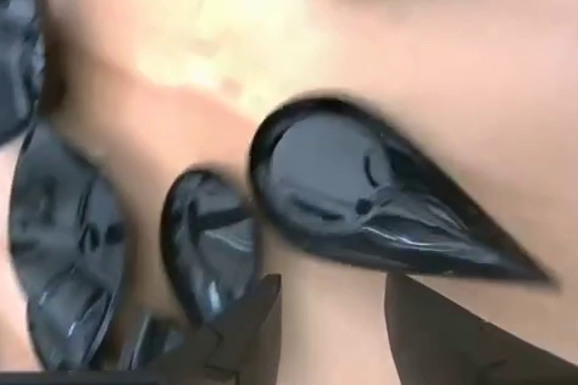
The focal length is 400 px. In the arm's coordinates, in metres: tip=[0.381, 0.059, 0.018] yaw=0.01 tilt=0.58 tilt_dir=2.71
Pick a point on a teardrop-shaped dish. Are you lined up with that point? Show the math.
Teardrop-shaped dish: pixel (382, 200)
Spot straight below the gripper: (363, 274)
Error right in the picture ≈ 0.006 m
Error up in the picture ≈ 0.024 m
Picture right, in the arm's axes = (cos(yaw), sin(yaw)) = (cos(0.01), sin(0.01)) = (1.000, 0.010)
Picture up, in the arm's axes = (-sin(yaw), cos(yaw)) = (-0.010, 1.000)
Move = error right * picture right + error up * picture up = 0.006 * (1.000, 0.010) + 0.024 * (-0.010, 1.000) = (0.006, 0.024) m
Goal = tip + move = (0.381, 0.059) + (0.006, 0.024) = (0.387, 0.083) m
Distance to move = sqrt(0.006^2 + 0.024^2) = 0.025 m
Lined up (within 0.02 m)? 0.025 >= 0.02, so no
